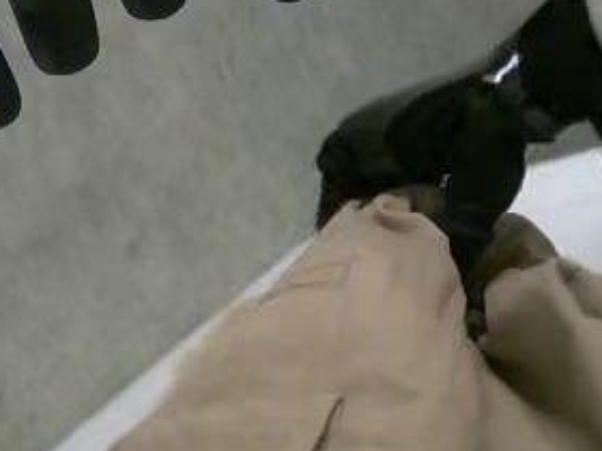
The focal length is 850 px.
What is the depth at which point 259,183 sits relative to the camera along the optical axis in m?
0.959

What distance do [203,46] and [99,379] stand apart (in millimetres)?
382

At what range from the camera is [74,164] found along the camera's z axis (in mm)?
800

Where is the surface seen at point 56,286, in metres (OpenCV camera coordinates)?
(-0.219, 0.056, 0.761)

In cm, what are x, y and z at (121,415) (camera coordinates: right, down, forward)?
(-15.4, 16.4, 71.5)

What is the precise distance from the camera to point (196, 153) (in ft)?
2.962

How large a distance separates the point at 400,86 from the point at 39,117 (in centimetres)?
54.6

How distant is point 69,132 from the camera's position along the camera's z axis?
0.803m

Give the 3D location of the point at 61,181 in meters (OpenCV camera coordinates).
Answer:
(-0.219, -0.039, 0.787)

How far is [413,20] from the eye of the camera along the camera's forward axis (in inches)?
48.04

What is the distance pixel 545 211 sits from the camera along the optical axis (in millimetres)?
664

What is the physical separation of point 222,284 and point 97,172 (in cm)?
17.5

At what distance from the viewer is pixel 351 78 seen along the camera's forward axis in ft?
3.620

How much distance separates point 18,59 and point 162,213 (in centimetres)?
19.5

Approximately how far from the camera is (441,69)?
1.247 m

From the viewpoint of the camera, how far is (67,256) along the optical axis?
774 millimetres
